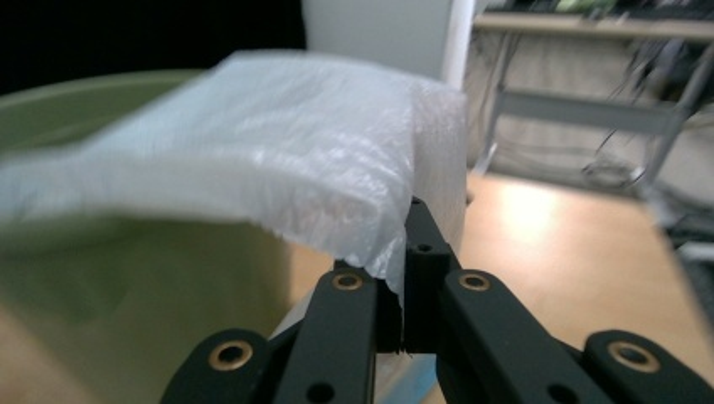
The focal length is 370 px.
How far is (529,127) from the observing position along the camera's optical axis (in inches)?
92.34

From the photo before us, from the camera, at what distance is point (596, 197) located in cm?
51.7

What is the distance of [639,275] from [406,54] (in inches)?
61.39

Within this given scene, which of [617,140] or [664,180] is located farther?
[617,140]

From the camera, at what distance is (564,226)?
46.0cm

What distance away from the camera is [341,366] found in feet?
0.165

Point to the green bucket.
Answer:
(103, 278)

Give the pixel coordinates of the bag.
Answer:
[278,169]

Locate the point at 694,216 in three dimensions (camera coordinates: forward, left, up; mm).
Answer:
(1495, -1398, -56)

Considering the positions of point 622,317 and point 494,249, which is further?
point 494,249

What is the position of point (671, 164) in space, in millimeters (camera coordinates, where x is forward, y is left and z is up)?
(1911, -1665, 204)

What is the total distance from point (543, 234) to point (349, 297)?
0.442 metres

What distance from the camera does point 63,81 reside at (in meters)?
1.084

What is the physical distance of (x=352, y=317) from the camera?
0.061 m

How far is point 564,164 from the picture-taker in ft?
6.281

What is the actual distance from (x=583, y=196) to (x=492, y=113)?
1.397 metres

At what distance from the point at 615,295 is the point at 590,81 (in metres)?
3.561

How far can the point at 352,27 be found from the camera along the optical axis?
175.9 cm

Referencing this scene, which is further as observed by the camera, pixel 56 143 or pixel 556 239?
pixel 556 239
